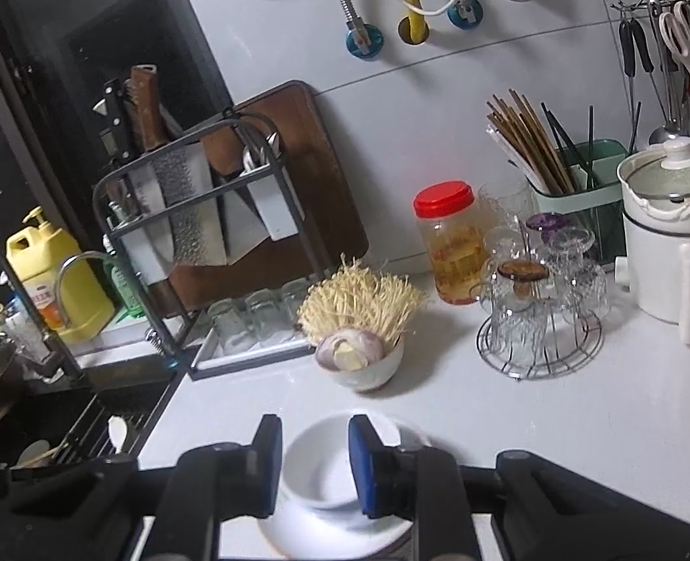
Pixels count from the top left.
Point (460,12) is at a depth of 61.0 cm.
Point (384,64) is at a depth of 68.6 cm.
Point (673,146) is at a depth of 47.1 cm.
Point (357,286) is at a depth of 65.1 cm.
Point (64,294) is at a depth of 96.6 cm.
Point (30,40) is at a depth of 85.2 cm.
